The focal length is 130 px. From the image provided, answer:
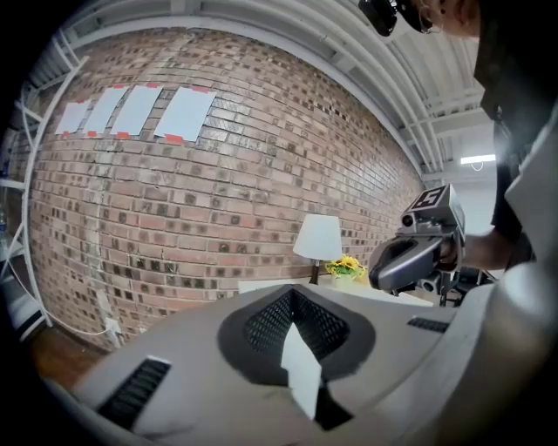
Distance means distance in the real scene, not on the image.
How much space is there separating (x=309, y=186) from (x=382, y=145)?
1115mm

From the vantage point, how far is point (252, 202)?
58.0cm

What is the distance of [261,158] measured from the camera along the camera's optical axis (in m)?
0.584

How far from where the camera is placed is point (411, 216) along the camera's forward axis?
0.159m

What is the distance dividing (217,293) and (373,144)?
1630 millimetres

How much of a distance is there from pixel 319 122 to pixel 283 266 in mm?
908

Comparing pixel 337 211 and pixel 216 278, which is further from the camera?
pixel 337 211

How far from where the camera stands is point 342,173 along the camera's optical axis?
825 mm

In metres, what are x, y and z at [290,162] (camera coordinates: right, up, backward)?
(0.009, 0.294, -0.654)

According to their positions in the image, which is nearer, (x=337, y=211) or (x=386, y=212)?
(x=337, y=211)

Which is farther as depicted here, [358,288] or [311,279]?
[358,288]

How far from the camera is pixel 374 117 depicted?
1064 millimetres

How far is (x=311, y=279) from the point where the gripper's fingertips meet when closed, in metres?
0.505

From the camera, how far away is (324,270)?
0.794 metres

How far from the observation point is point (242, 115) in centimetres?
52.3

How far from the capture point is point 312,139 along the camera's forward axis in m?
0.708

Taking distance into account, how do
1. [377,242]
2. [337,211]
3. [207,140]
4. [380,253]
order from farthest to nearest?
[377,242], [337,211], [207,140], [380,253]

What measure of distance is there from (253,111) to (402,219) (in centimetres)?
75.2

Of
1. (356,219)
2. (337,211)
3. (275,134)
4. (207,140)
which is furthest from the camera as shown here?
(356,219)

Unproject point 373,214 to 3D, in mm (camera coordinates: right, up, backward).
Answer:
(728, 35, -1022)

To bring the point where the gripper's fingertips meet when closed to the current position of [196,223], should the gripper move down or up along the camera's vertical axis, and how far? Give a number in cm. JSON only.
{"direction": "up", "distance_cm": 3.4}

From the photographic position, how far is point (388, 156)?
116.8cm

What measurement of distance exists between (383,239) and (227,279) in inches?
53.06

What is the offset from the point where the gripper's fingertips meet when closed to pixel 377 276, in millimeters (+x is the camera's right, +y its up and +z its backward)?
(84, -7, -6)

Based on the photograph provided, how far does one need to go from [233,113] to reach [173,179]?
40.4 cm

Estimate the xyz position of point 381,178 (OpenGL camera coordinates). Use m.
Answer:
(0.884, 0.390, -1.081)

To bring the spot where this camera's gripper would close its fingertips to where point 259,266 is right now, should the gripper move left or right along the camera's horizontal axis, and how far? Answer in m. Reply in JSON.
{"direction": "left", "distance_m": 0.151}
